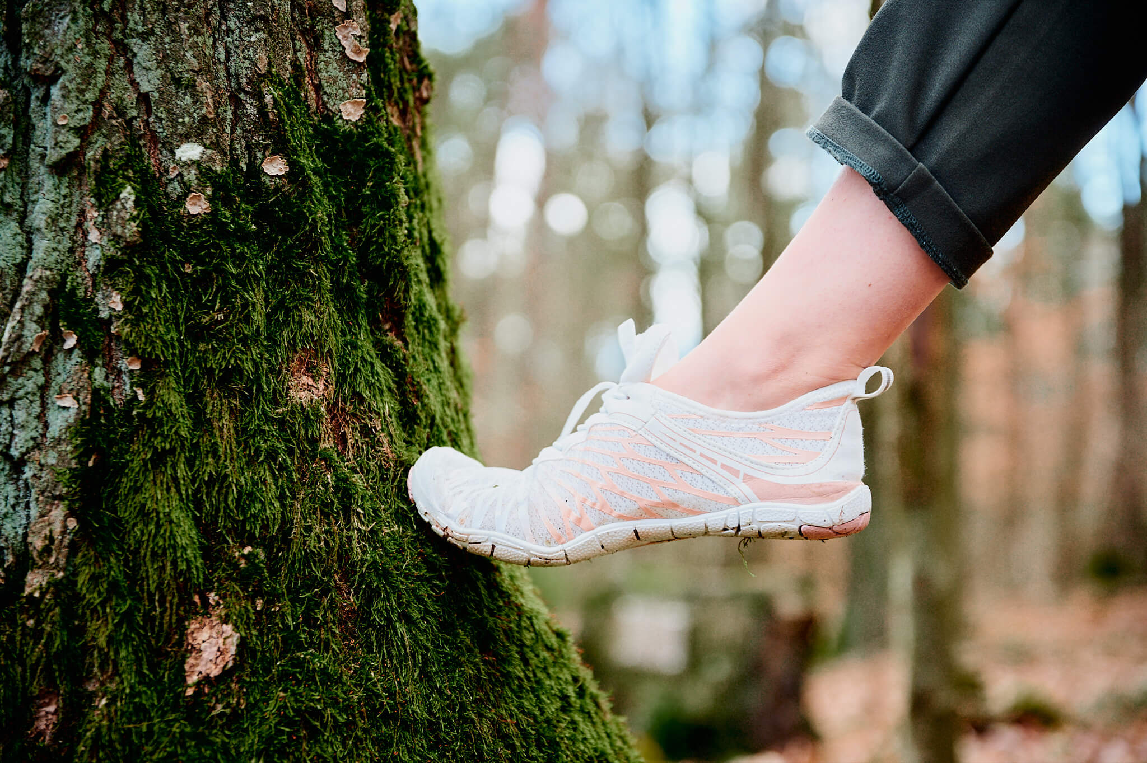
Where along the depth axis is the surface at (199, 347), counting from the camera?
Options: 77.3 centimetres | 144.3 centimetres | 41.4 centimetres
41.4 centimetres
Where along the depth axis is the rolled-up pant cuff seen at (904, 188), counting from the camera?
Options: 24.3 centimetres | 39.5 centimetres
39.5 centimetres
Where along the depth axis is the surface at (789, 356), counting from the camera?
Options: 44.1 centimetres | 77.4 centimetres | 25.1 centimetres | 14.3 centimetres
44.1 centimetres
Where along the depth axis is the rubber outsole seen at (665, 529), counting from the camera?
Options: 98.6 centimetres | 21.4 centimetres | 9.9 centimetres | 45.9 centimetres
45.9 centimetres
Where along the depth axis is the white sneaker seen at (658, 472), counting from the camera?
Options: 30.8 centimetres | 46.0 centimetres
46.0 centimetres
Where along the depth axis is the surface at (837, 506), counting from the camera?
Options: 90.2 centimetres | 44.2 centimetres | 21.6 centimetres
44.2 centimetres
